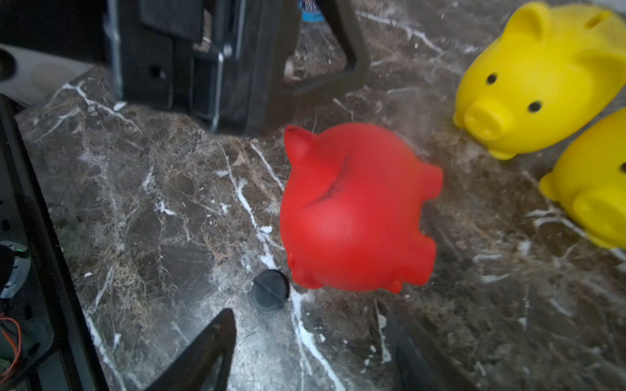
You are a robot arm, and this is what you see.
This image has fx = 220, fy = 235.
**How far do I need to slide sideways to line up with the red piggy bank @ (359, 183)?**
1.0 inches right

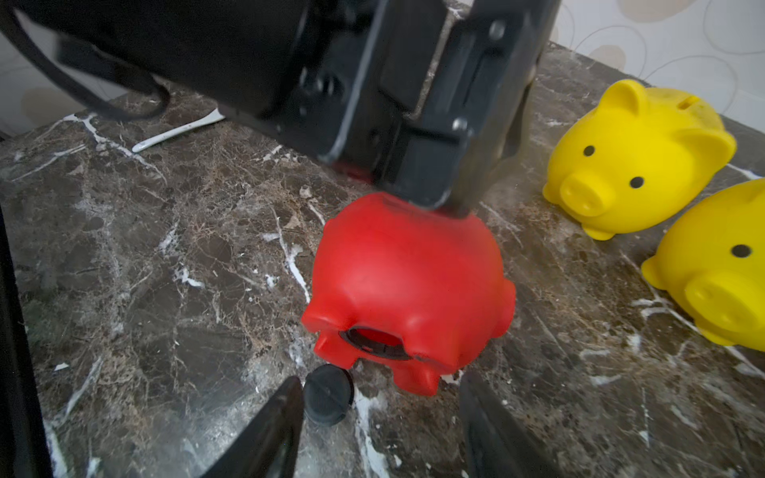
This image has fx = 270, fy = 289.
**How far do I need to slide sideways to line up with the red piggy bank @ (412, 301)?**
0.5 inches right

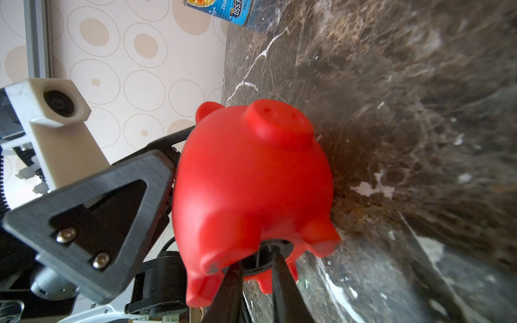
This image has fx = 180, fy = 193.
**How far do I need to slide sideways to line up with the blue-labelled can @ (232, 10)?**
1.9 inches left

